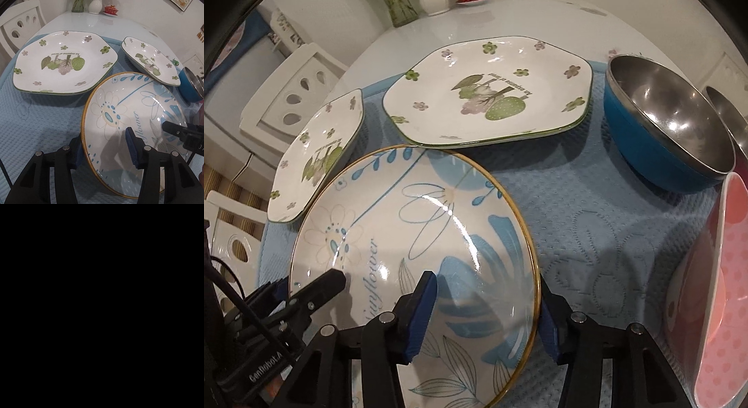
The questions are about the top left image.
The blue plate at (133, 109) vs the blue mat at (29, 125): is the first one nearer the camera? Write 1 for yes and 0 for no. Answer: 0
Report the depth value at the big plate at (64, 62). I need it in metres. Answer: Close to 0.161 m.
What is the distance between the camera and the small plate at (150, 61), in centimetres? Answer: Close to 23.9 cm.
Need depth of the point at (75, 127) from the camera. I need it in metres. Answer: Approximately 0.122 m.
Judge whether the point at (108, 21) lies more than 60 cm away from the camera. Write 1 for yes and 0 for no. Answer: 0
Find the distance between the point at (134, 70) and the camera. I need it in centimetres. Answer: Its depth is about 20.5 cm.
